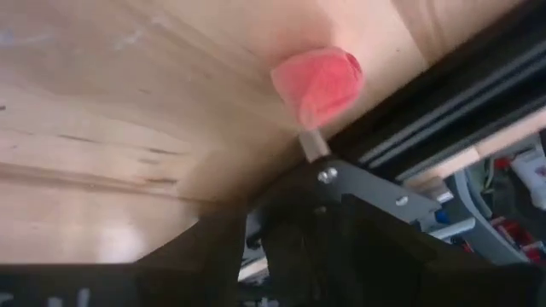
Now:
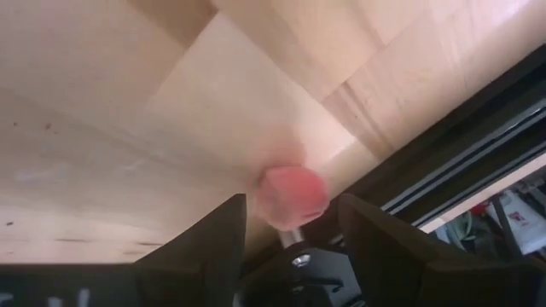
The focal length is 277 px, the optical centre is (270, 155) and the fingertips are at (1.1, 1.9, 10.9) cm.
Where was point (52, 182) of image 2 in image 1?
[45, 55]
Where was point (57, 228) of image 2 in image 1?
[60, 122]
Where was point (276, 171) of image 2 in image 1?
[298, 56]
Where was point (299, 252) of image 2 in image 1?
[325, 164]
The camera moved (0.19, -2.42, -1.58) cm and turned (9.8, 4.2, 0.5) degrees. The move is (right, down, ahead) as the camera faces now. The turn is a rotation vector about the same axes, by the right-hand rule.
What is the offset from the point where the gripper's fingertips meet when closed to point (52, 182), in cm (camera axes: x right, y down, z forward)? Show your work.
Match in image 1: (45, 55)
Lens distortion: small
Corrected for the turn = (45, 55) rotated by (-9.8, -4.2, -0.5) degrees = (20, 103)
Parallax in y = 103 − 182 = -79 px
Pixels from centre = 103 − 155 = -52 px
Depth = (focal length × move down − pixels from centre × move ahead) ÷ parallax = (277 × (-2.42) − (-52) × (-1.58)) ÷ (-79) = (-670.34 − 82.16) ÷ (-79) = -752.5 ÷ (-79) = 9.5 cm
Right of the camera = (x − centre x) × depth ÷ focal length = (52 − 270) × 9.5 ÷ 277 = -7.5 cm
Down from the camera = (y − centre y) × depth ÷ focal length = (182 − 155) × 9.5 ÷ 277 = 0.9 cm
From the fingertips = (right, down, depth) − fingertips = (-7.5, 0.9, 9.5) − (1.1, 1.9, 10.9) = (-8.6, -1.0, -1.4) cm
Between the fingers? no
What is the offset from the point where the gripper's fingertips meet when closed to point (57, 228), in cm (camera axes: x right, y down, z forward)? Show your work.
Match in image 1: (60, 122)
Lens distortion: small
Corrected for the turn = (60, 122) rotated by (-9.8, -4.2, -0.5) degrees = (27, 171)
Parallax in y = 171 − 228 = -57 px
Pixels from centre = 171 − 155 = 16 px
Depth = (focal length × move down − pixels from centre × move ahead) ÷ parallax = (277 × (-2.42) − 16 × (-1.58)) ÷ (-57) = (-670.34 − (-25.28)) ÷ (-57) = -645.06 ÷ (-57) = 11.3 cm
Right of the camera = (x − centre x) × depth ÷ focal length = (57 − 270) × 11.3 ÷ 277 = -8.7 cm
Down from the camera = (y − centre y) × depth ÷ focal length = (228 − 155) × 11.3 ÷ 277 = 3.0 cm
From the fingertips = (right, down, depth) − fingertips = (-8.7, 3.0, 11.3) − (1.1, 1.9, 10.9) = (-9.8, 1.1, 0.4) cm
Between the fingers? no
